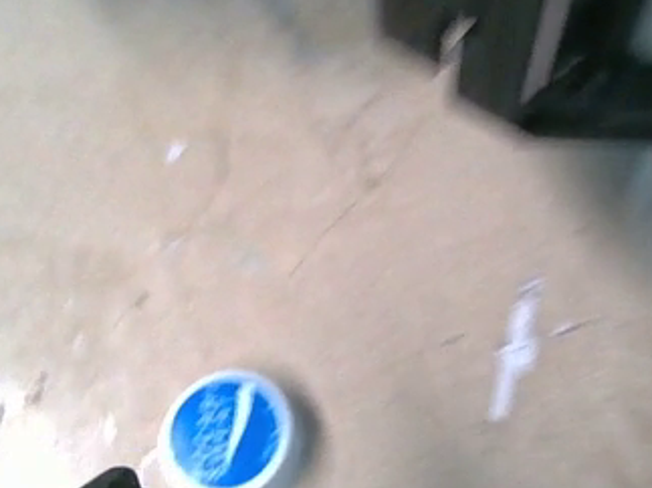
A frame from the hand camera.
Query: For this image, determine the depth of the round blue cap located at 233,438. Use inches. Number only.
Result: 7.0
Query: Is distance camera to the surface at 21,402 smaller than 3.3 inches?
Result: No.
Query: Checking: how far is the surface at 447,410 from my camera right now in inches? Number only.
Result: 7.4
